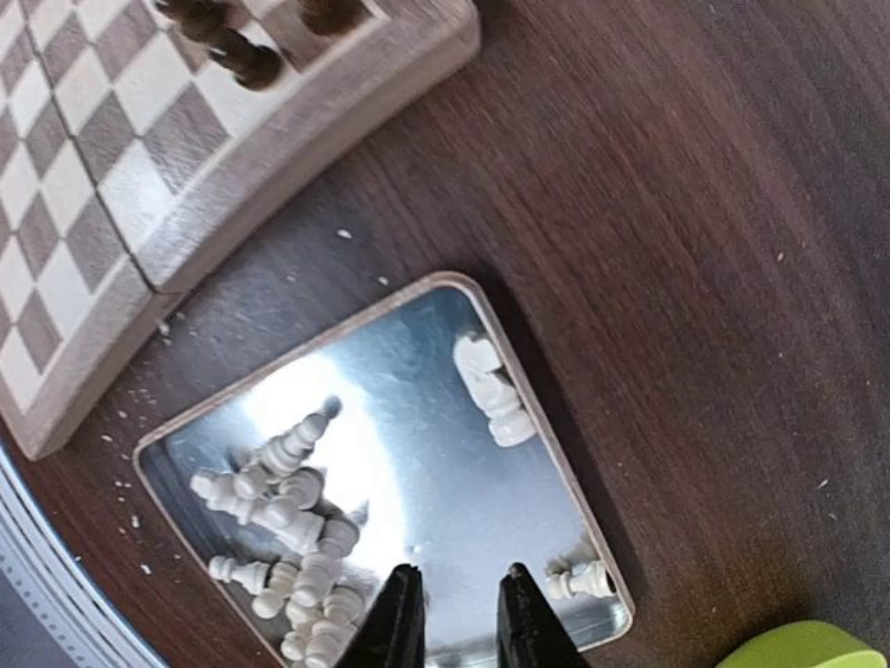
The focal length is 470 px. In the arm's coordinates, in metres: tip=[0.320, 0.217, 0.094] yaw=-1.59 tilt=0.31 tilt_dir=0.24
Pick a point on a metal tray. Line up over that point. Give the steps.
Metal tray: at (452, 504)
Spot straight below the gripper: (475, 454)
Error right in the image ≈ -0.010 m
Error up in the image ≈ -0.021 m
Image right, in the arm's axes = (cos(yaw), sin(yaw)) = (cos(-1.59), sin(-1.59)) = (-0.019, -1.000)
Image up, in the arm's axes = (-sin(yaw), cos(yaw)) = (1.000, -0.019)
Move = error right · image right + error up · image up = -0.010 · (-0.019, -1.000) + (-0.021) · (1.000, -0.019) = (-0.021, 0.010) m
Goal = tip + move = (0.320, 0.217) + (-0.021, 0.010) = (0.299, 0.227) m
Length of the move = √((-0.021)² + 0.010²) = 0.023 m
Lined up already (within 0.02 m)? 0.023 ≥ 0.02, so no
